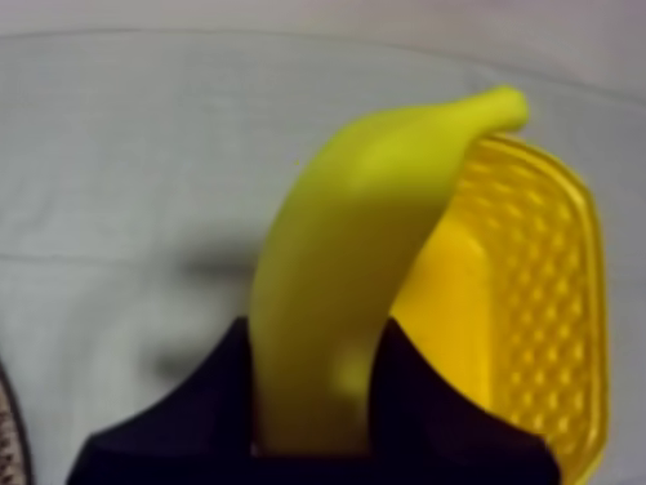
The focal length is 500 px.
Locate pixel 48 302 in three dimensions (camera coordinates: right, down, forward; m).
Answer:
(-0.195, 0.042, 0.315)

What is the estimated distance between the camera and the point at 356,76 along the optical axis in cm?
39.3

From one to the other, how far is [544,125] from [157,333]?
0.360m

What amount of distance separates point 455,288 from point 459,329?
0.030 meters

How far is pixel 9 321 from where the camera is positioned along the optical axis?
0.307 m

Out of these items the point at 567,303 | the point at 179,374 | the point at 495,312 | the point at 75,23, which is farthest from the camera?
the point at 75,23

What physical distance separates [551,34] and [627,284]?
236 mm

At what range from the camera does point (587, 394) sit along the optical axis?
9.94 inches

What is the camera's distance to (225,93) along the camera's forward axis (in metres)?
0.375

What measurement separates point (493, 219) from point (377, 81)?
0.148 meters

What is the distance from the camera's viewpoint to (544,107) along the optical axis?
41.3 centimetres

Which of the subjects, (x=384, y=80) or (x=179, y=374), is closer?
(x=179, y=374)

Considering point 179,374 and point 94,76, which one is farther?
point 94,76

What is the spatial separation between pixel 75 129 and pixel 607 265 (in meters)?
0.450

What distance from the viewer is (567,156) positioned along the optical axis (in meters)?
0.402

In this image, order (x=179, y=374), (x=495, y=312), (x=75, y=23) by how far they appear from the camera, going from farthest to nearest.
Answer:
(x=75, y=23) > (x=495, y=312) > (x=179, y=374)

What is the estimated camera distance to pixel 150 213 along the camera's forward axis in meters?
0.342

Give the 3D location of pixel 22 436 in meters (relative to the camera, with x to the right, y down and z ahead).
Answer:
(-0.208, 0.133, 0.282)

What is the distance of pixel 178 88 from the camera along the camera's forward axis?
371 millimetres

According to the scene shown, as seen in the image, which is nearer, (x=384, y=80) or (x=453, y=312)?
(x=453, y=312)

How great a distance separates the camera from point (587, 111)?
0.420 metres

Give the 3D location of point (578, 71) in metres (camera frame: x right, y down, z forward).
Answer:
(0.248, -0.167, 0.422)

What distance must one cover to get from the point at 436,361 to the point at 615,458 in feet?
0.612
